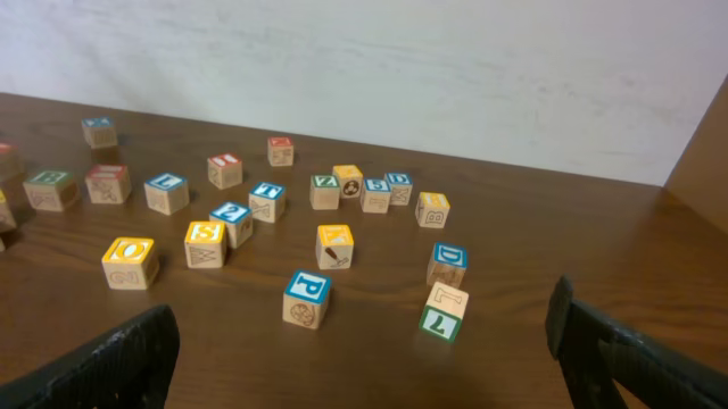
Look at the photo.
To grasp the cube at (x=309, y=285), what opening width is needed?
3.3 cm
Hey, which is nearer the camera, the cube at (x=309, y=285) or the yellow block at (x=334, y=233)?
the cube
